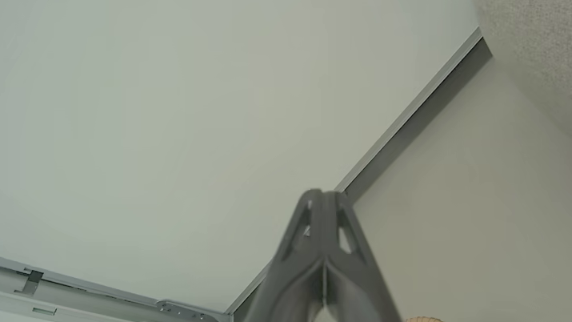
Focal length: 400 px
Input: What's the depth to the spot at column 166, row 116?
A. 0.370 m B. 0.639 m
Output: B
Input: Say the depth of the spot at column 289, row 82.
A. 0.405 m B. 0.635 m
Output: B
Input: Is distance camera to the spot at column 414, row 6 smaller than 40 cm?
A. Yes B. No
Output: B
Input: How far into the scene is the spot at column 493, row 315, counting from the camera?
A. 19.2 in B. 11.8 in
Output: A
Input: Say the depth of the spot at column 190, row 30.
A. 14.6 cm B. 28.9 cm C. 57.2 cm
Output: C
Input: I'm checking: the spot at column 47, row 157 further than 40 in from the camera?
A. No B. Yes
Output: A
